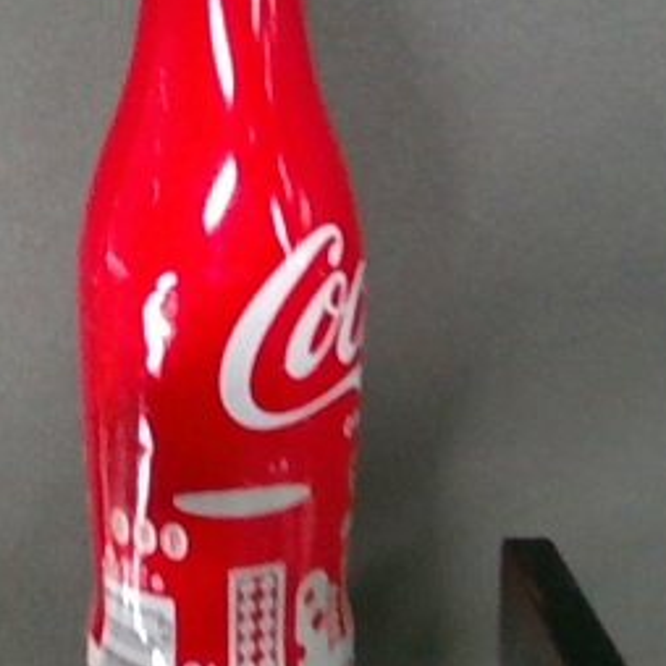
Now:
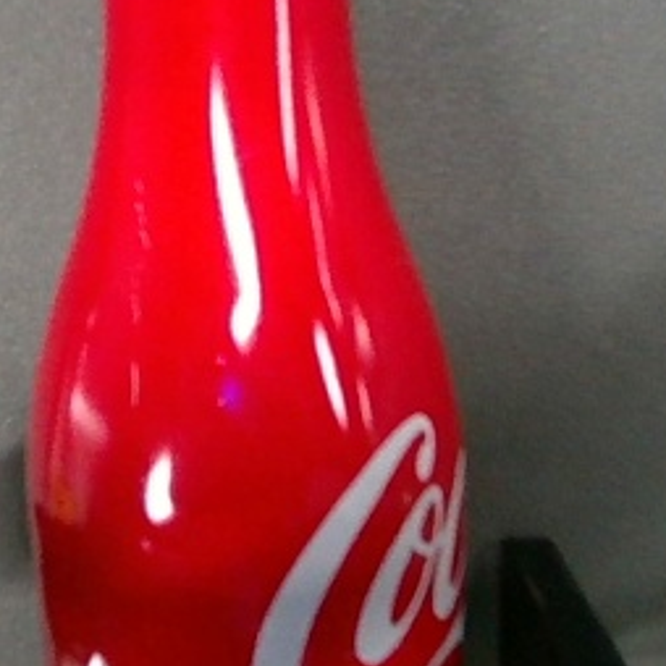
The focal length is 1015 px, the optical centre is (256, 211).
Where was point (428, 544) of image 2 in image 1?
[335, 306]
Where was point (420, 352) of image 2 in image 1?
[335, 187]
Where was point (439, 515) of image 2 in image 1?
[342, 291]
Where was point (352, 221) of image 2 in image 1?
[294, 100]
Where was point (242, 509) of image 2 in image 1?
[219, 269]
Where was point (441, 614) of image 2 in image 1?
[344, 359]
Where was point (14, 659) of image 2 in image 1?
[43, 442]
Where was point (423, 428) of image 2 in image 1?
[334, 233]
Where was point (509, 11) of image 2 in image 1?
out of view
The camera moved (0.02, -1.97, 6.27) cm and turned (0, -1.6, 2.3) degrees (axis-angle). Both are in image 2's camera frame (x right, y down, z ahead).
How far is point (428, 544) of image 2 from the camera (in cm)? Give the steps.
Match in image 1: (335, 306)
Lens distortion: small
Corrected for the turn = (335, 306) rotated by (0, 1.6, -2.3) degrees = (367, 302)
Shift in y = 302 - 544 = -242 px
Pixels from centre = 302 - 211 = 91 px
Depth = (focal length * move down - pixels from centre * move ahead) / shift = (1015 * (-1.97) - 91 * 6.27) / (-242) = (-1999.55 - 570.57) / (-242) = -2570.12 / (-242) = 10.6 cm
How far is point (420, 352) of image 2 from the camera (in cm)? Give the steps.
Match in image 1: (335, 187)
Lens distortion: small
Corrected for the turn = (335, 187) rotated by (0, 1.6, -2.3) degrees = (363, 183)
Shift in y = 183 - 352 = -169 px
Pixels from centre = 183 - 211 = -28 px
Depth = (focal length * move down - pixels from centre * move ahead) / shift = (1015 * (-1.97) - (-28) * 6.27) / (-169) = (-1999.55 - (-175.56)) / (-169) = -1823.99 / (-169) = 10.8 cm
